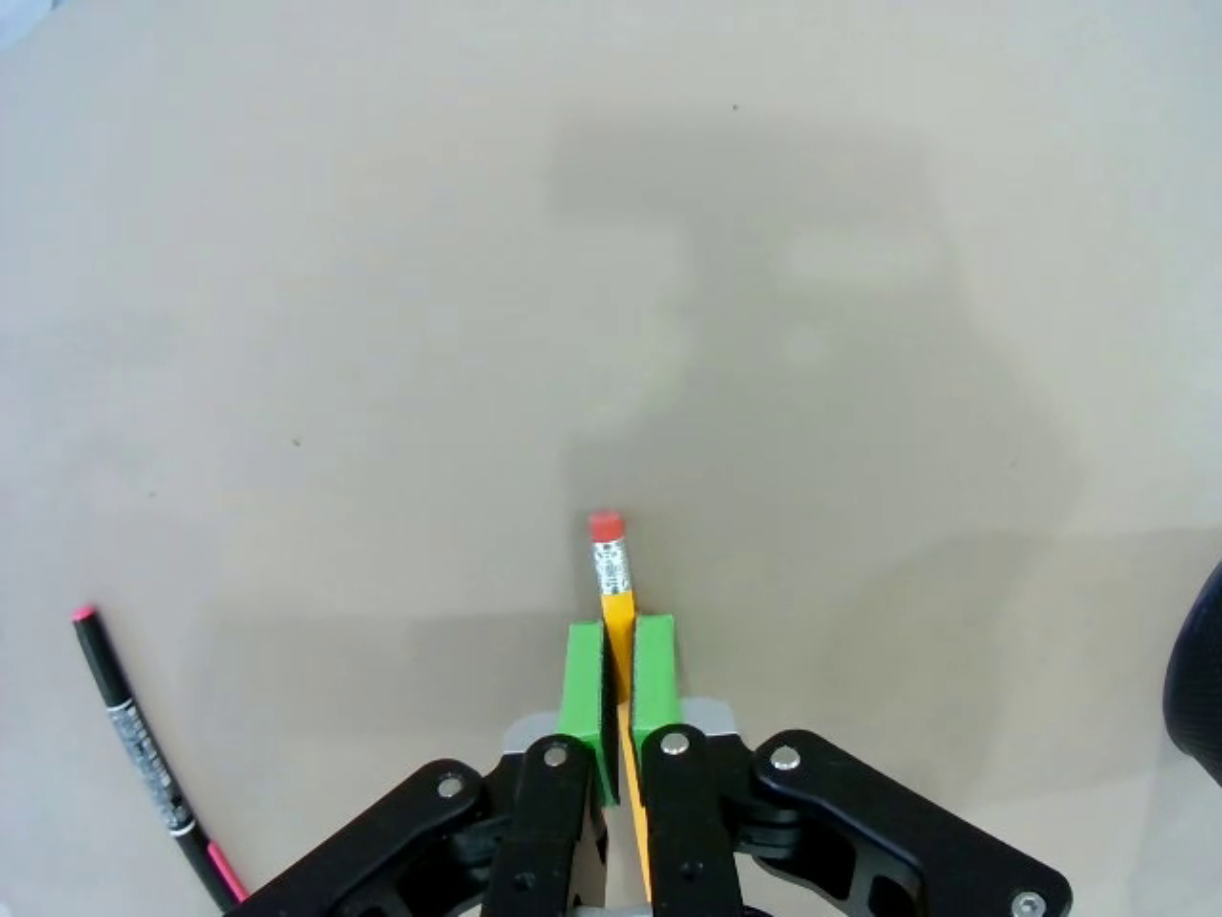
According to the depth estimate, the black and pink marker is 7.7 inches from the camera.
